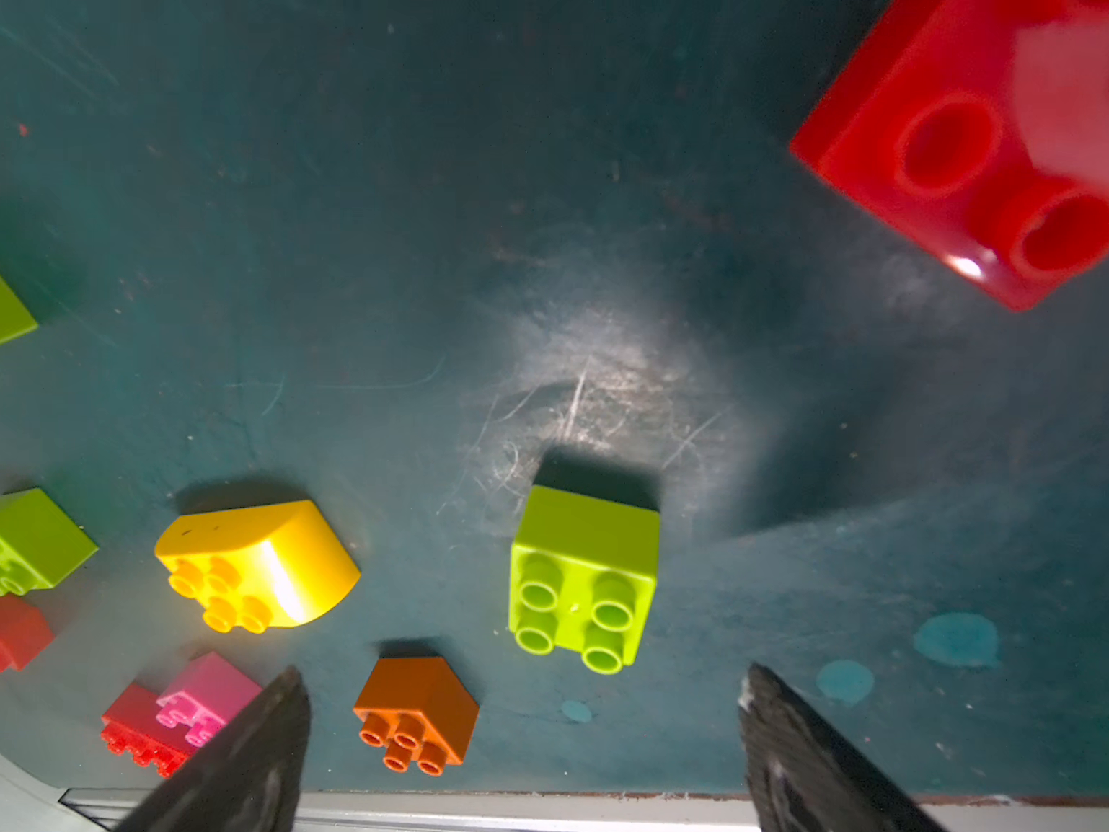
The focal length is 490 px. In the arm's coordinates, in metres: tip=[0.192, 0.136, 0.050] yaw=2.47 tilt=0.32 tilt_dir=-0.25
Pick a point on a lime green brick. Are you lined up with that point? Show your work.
Lime green brick: at (585, 548)
Spot straight below the gripper: (538, 616)
Gap right in the image ≈ 0.007 m
Gap up in the image ≈ 0.017 m
Image right, in the arm's axes = (cos(yaw), sin(yaw)) = (cos(2.47), sin(2.47)) = (-0.783, 0.622)
Image up, in the arm's axes = (-sin(yaw), cos(yaw)) = (-0.622, -0.783)
Move = gap right × image right + gap up × image up = 0.007 × (-0.783, 0.622) + 0.017 × (-0.622, -0.783) = (-0.016, -0.009) m
New position = tip + move = (0.192, 0.136) + (-0.016, -0.009) = (0.176, 0.127) m
Distance to move = √((-0.016)² + (-0.009)²) = 0.018 m
Lined up (within 0.02 m)? 0.018 < 0.02, so yes
